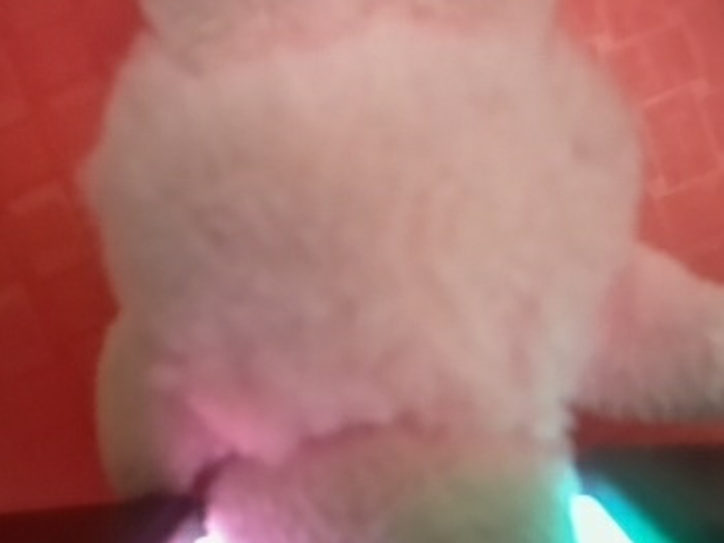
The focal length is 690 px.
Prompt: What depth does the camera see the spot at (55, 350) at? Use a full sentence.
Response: The camera sees the spot at (55, 350) at a depth of 73 mm.

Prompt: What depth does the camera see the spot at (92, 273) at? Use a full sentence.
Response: The camera sees the spot at (92, 273) at a depth of 73 mm.

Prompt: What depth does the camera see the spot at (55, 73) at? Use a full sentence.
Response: The camera sees the spot at (55, 73) at a depth of 72 mm.

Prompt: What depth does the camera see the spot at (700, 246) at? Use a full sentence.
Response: The camera sees the spot at (700, 246) at a depth of 72 mm.

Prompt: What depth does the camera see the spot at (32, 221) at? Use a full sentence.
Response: The camera sees the spot at (32, 221) at a depth of 72 mm.

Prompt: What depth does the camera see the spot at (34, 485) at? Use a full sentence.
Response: The camera sees the spot at (34, 485) at a depth of 73 mm.

